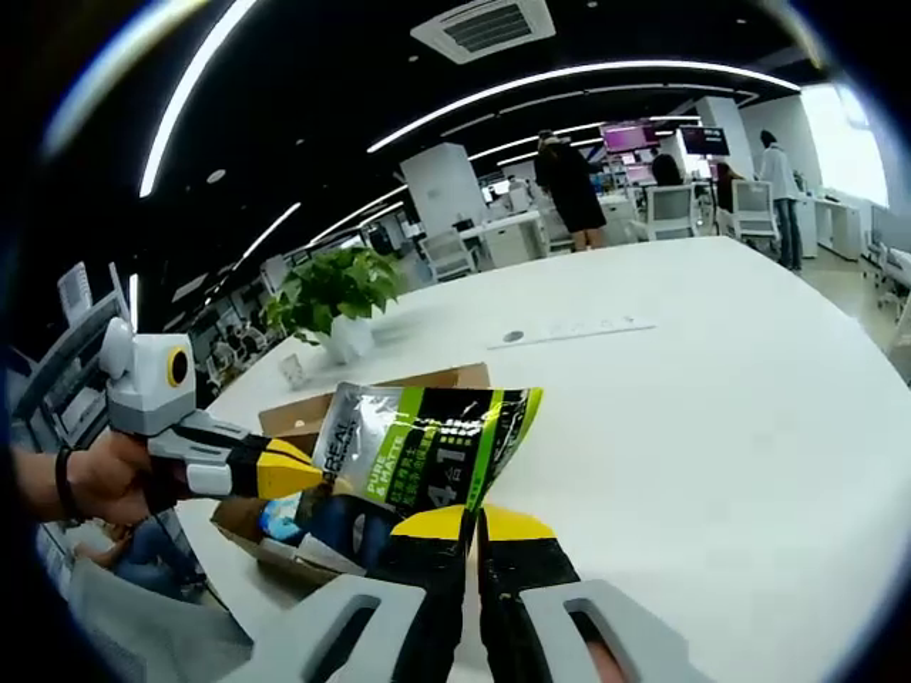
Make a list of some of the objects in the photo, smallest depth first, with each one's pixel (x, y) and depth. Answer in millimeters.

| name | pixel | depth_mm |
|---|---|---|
| green potted plant | [326, 300] | 640 |
| white office chair | [671, 214] | 1746 |
| computer monitor | [618, 140] | 2177 |
| computer monitor | [641, 172] | 2337 |
| white desk cabinet | [617, 232] | 2482 |
| white office chair | [557, 238] | 2849 |
| white desk cabinet | [506, 246] | 3011 |
| white office chair | [446, 253] | 3278 |

